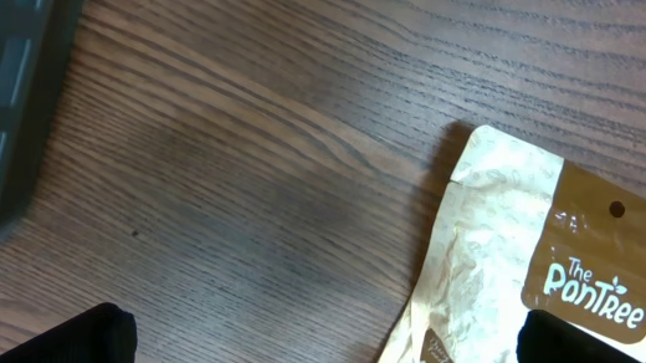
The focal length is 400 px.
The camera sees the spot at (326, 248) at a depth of 210 mm.
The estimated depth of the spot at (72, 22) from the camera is 188 mm.
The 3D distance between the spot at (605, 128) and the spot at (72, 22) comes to 259 mm.
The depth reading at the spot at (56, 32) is 181 mm.
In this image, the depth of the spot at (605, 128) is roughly 194 mm.
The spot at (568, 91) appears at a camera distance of 192 mm.
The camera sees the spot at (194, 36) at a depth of 192 mm.
